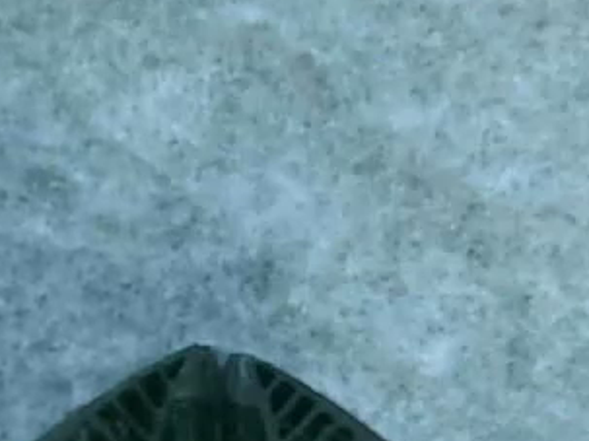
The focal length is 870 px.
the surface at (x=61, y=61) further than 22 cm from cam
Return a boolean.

false

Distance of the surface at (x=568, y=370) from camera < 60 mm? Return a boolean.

false

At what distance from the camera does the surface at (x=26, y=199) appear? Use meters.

approx. 0.121 m

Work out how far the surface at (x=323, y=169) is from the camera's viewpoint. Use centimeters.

approx. 12.2 cm

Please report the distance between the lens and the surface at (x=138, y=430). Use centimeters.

approx. 10.4 cm

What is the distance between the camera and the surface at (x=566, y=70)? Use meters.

approx. 0.125 m

